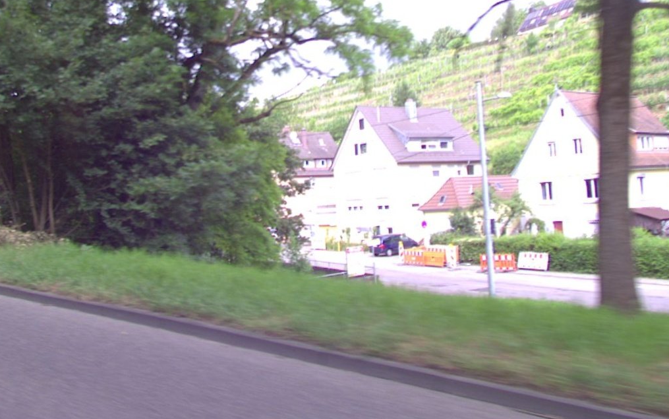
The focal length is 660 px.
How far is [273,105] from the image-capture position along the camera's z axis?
18069 mm

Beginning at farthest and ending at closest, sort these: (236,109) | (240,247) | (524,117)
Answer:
1. (524,117)
2. (240,247)
3. (236,109)

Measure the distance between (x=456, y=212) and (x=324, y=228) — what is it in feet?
84.8

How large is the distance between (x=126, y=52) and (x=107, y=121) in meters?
1.70

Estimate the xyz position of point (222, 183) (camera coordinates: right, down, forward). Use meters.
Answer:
(-2.31, -0.52, 13.34)

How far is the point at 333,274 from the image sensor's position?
3983 centimetres

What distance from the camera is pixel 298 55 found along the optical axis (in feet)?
44.2

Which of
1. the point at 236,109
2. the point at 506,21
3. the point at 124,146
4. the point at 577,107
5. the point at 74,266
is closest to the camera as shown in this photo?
the point at 74,266

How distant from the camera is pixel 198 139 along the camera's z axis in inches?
576

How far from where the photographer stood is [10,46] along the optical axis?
11448mm

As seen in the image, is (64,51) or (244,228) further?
(244,228)

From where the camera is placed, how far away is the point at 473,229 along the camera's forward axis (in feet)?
153

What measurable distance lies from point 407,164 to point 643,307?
34.8 meters

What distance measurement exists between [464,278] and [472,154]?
2740cm

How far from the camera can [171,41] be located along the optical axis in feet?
47.0

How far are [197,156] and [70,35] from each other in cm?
356

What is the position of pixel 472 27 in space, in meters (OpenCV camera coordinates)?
(2.10, -2.71, 10.10)

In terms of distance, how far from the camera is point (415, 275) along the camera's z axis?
42.7 meters

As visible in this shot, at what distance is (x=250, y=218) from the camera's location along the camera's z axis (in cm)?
2142

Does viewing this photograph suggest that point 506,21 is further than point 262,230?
No

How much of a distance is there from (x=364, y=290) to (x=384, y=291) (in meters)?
1.03

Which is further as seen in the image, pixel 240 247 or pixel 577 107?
pixel 577 107

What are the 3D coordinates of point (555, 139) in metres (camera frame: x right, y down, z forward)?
(14.82, -4.65, 45.43)
